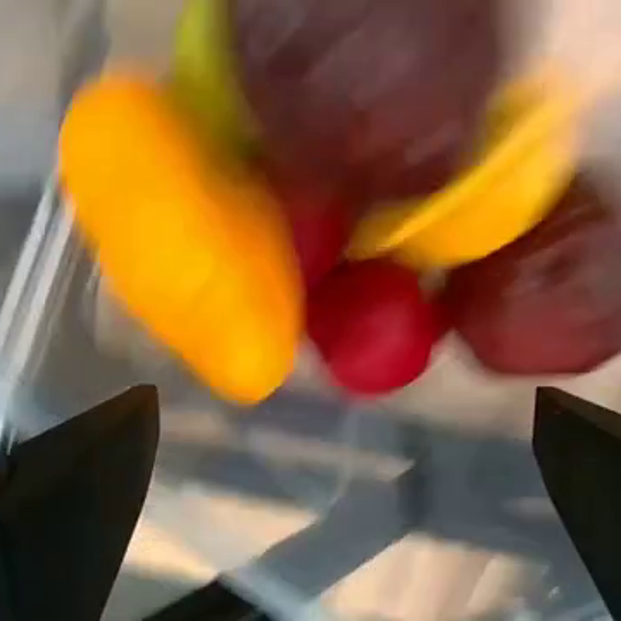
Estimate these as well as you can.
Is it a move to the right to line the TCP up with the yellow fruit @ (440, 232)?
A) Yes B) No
A)
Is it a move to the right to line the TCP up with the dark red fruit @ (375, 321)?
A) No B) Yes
B)
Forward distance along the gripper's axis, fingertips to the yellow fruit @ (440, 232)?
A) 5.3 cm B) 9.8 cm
B)
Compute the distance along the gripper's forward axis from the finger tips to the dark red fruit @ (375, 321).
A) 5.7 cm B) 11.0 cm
B)
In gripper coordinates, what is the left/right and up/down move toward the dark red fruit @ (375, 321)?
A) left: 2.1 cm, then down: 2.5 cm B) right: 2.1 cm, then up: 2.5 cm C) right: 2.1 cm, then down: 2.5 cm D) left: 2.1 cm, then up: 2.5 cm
C)
